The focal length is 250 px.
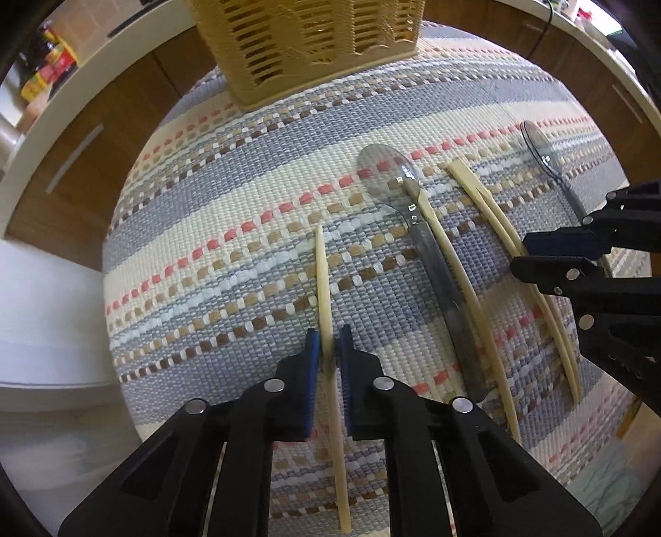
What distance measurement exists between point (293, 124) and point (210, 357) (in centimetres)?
16.7

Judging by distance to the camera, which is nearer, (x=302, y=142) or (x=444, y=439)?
(x=444, y=439)

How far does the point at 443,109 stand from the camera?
15.4 cm

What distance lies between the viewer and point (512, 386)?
11.5 centimetres

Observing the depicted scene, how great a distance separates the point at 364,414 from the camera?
70mm

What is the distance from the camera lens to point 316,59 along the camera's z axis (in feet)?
0.471

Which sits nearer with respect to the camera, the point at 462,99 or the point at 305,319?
the point at 305,319

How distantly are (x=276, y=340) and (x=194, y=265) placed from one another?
72 millimetres

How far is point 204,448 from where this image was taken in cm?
5.4

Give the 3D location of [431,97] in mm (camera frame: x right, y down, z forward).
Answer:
(82, -143, 157)

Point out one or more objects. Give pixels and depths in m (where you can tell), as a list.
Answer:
- slotted yellow plastic utensil basket (306, 46)
- loose chopstick (455, 264): 0.129 m
- striped woven cloth (248, 186): 0.153 m
- single chopstick (322, 269): 0.136 m
- large clear grey plastic spoon (388, 174)

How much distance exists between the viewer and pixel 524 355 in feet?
0.386

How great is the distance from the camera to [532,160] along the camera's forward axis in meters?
0.141

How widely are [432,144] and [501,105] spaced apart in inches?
4.21

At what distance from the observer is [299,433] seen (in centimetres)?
6.5

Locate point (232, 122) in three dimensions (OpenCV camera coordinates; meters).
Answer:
(-0.078, -0.123, 0.167)

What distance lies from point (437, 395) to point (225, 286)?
13.6 centimetres

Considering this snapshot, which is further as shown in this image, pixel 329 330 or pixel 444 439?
pixel 329 330
